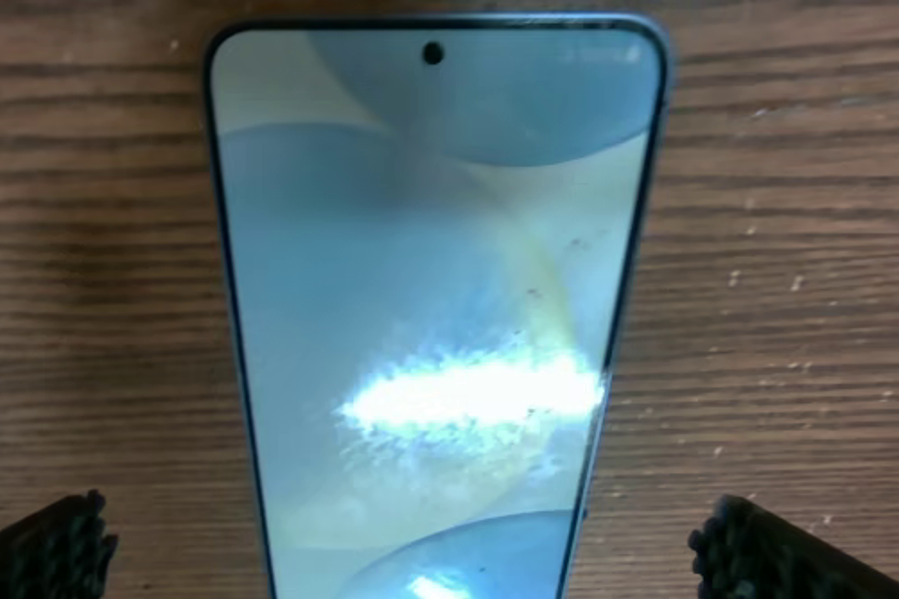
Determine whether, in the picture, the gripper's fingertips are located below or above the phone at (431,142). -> Below
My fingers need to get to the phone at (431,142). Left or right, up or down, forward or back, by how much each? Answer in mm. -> Right by 9 mm, up by 57 mm, forward by 30 mm
